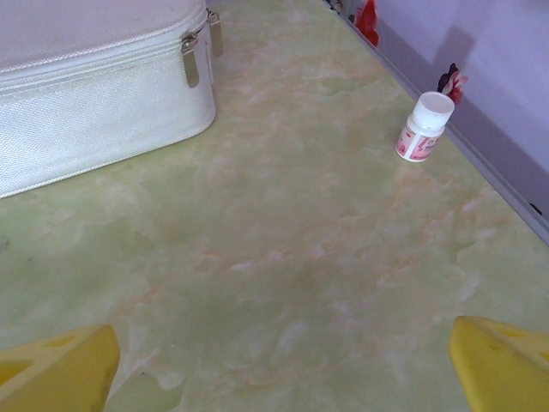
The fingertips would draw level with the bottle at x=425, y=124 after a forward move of 0.181 m.
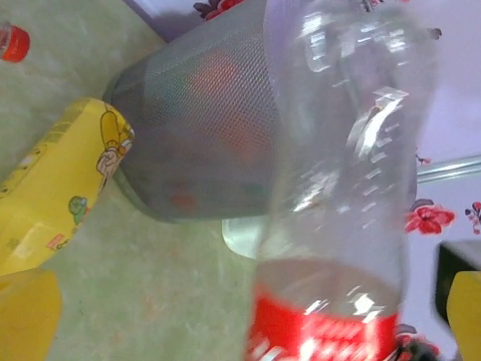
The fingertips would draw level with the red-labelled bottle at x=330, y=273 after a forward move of 0.034 m.
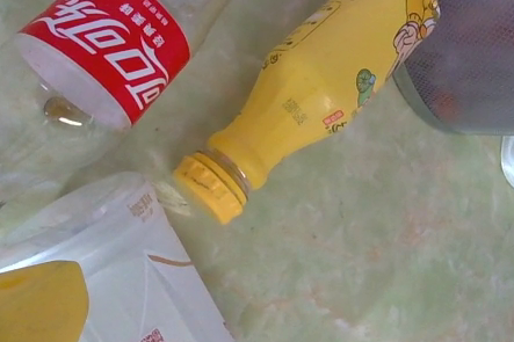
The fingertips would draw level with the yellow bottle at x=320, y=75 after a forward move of 0.171 m.
